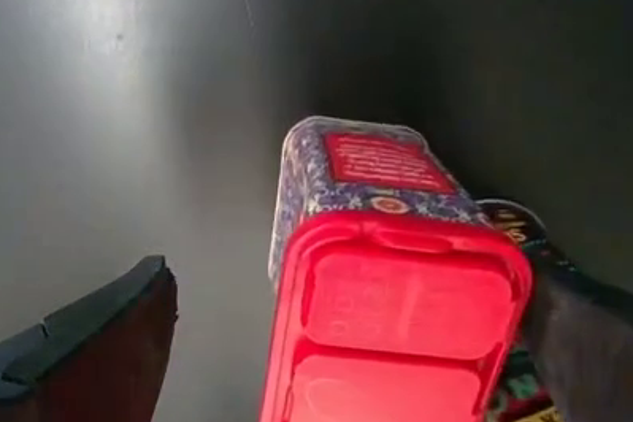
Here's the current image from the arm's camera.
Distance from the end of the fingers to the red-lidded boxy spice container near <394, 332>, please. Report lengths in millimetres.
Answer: 17 millimetres
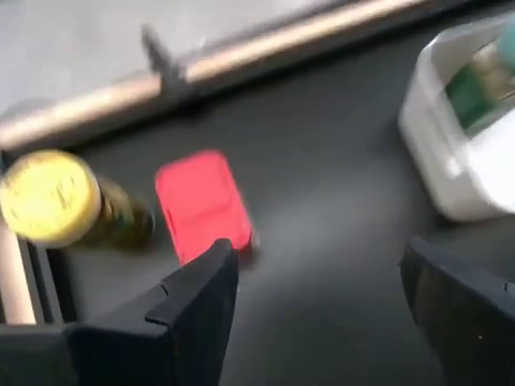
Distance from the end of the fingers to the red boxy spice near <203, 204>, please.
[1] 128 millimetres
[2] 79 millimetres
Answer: [1]
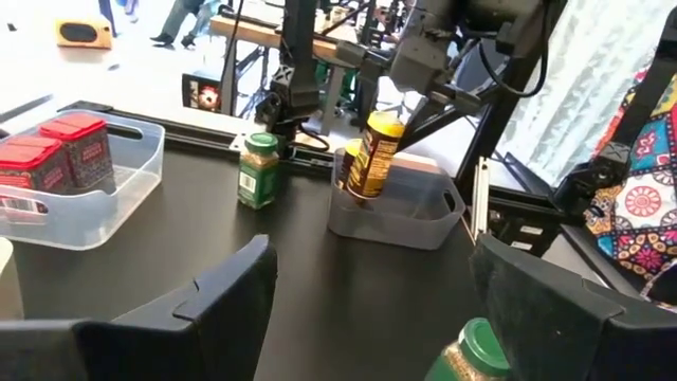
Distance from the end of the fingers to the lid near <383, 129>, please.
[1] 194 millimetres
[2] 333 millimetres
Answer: [2]
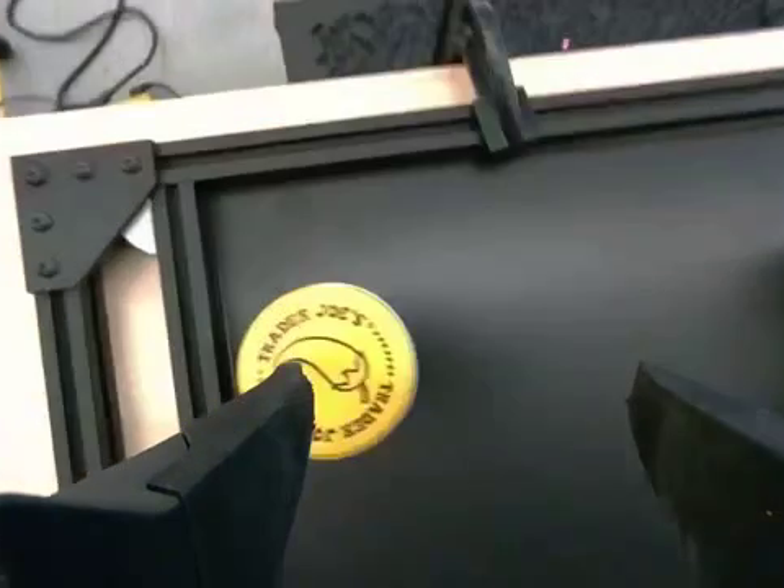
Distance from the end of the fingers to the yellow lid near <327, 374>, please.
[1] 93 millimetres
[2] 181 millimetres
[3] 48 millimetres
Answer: [3]
